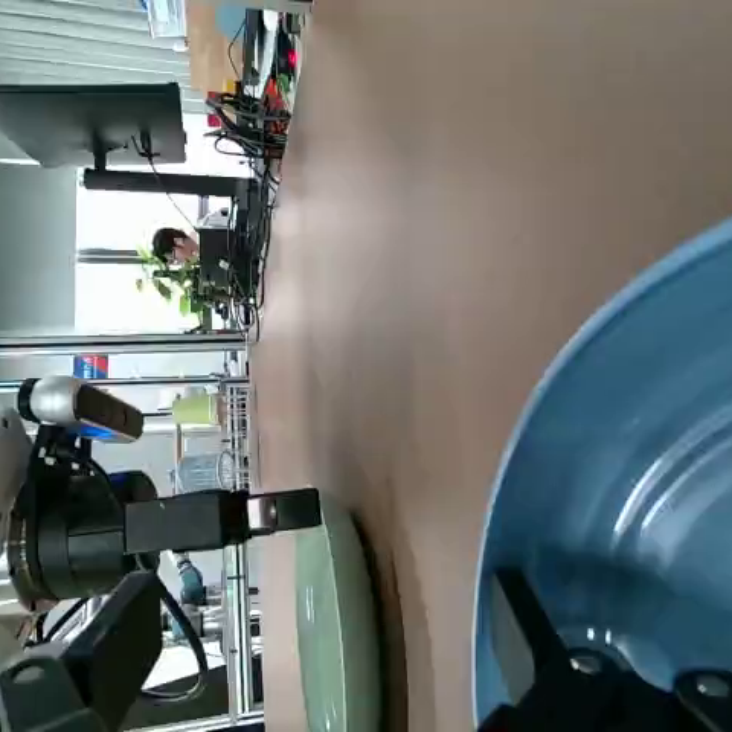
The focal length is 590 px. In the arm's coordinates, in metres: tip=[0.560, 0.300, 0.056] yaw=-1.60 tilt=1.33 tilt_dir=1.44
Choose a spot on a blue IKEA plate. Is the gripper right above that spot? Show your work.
Blue IKEA plate: at (697, 456)
Going straight down, the gripper lands at: (538, 555)
Offset right in the image ≈ 0.060 m
Offset up in the image ≈ 0.038 m
Image right, in the arm's axes = (cos(yaw), sin(yaw)) = (cos(-1.60), sin(-1.60)) = (-0.029, -1.000)
Image up, in the arm's axes = (-sin(yaw), cos(yaw)) = (1.000, -0.029)
Move = offset right * image right + offset up * image up = 0.060 * (-0.029, -1.000) + 0.038 * (1.000, -0.029) = (0.036, -0.061) m
New position = tip + move = (0.560, 0.300) + (0.036, -0.061) = (0.596, 0.239) m
Distance to move = sqrt(0.036^2 + (-0.061)^2) = 0.071 m
Lined up (within 0.02 m)? 0.071 >= 0.02, so no
